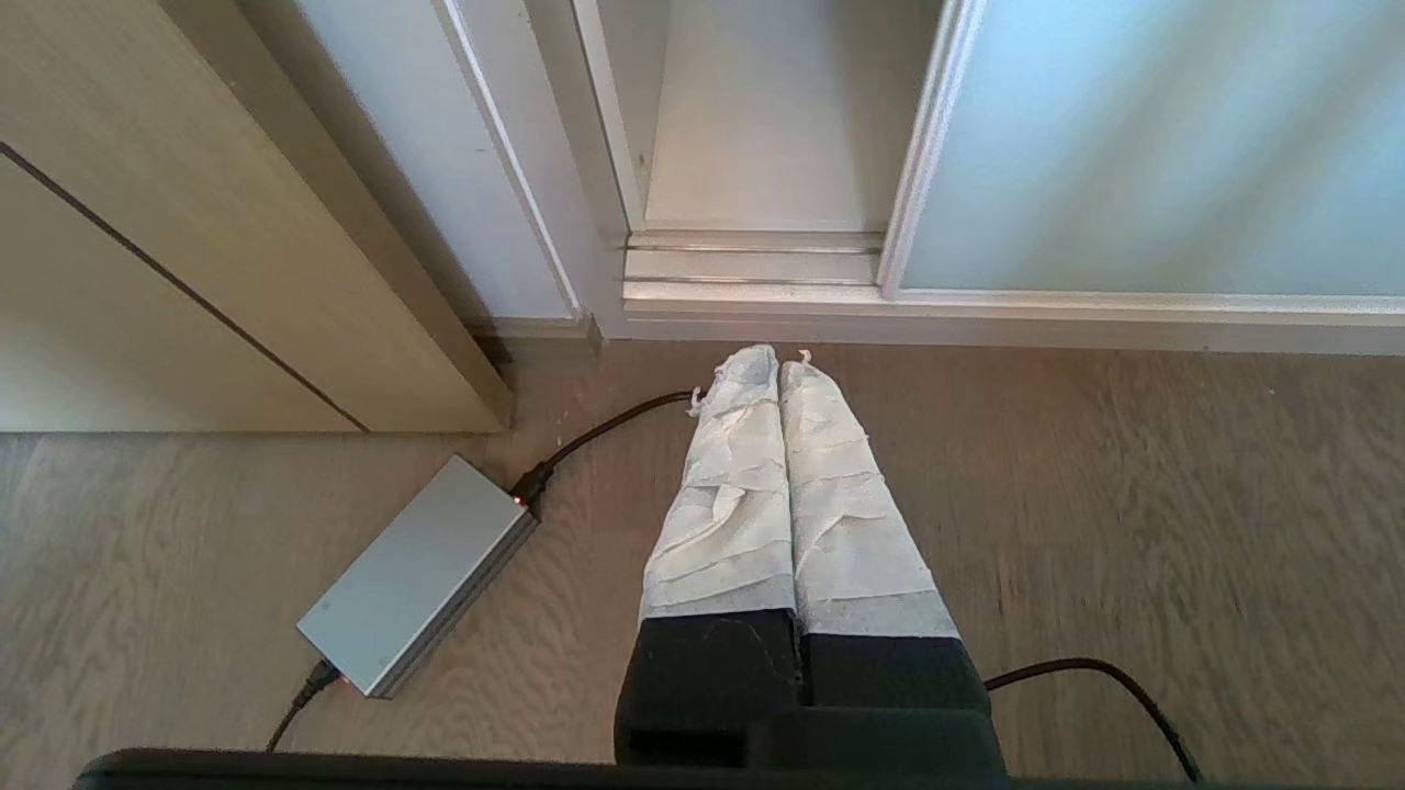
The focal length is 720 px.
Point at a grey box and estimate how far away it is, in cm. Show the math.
Location: (424, 570)
Endpoints: (336, 670), (498, 486)
Size in the image = √((498 - 336)² + (670 - 486)²) = 245 px
Actual size ≈ 21.4 cm
Distance = focal length × actual size / size in the image = 720 × 21.4 / 245 = 62.9 cm
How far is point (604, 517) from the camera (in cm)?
73.6
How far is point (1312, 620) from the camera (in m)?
0.67
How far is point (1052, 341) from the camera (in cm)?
78.8
